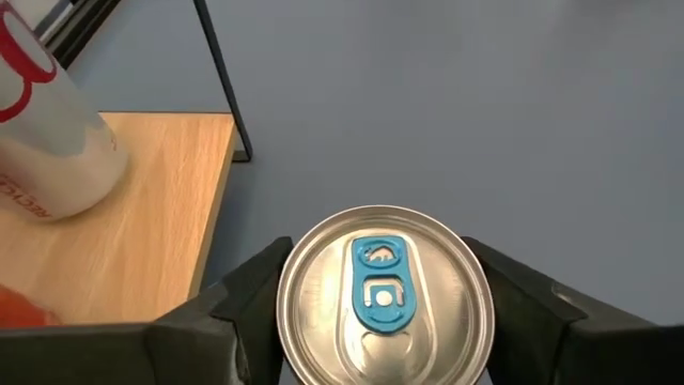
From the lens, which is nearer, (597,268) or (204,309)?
(204,309)

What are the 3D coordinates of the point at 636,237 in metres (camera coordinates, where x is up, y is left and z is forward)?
(-0.030, -0.215, 0.253)

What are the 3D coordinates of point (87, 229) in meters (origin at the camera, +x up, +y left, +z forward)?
(-0.018, 0.146, 0.194)

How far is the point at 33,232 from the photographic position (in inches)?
7.56

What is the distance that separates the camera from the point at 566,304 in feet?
0.21

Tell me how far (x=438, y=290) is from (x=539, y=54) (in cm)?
39.0

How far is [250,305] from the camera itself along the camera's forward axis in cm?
6.5

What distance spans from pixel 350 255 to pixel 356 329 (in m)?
0.02

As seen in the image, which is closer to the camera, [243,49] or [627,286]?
[627,286]

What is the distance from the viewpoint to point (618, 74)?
1.165ft

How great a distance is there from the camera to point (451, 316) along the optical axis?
80mm

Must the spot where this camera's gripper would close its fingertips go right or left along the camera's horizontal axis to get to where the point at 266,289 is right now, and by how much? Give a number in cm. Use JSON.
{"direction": "left", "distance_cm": 2.7}

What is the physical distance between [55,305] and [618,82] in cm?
48.8

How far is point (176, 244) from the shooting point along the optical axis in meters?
0.19

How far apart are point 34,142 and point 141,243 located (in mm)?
68

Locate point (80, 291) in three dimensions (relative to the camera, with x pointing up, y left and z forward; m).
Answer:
(-0.048, 0.134, 0.174)

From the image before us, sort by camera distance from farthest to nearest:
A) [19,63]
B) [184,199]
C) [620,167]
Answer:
[620,167], [184,199], [19,63]

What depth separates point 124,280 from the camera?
0.18 metres

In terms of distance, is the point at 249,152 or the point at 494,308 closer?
the point at 494,308

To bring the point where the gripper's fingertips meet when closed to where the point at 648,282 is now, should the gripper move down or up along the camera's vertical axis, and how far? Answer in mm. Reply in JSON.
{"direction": "down", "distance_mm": 39}

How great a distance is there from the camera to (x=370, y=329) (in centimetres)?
7.9

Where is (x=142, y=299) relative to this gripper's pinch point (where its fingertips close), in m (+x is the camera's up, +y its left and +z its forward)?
(-0.033, 0.112, 0.063)

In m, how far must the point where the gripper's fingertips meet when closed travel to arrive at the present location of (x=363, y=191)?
0.16

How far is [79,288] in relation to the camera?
0.572 ft

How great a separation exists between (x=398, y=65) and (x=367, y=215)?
30.5cm

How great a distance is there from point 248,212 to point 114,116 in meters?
0.12

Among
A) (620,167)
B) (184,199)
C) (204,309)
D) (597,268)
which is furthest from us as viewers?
(620,167)
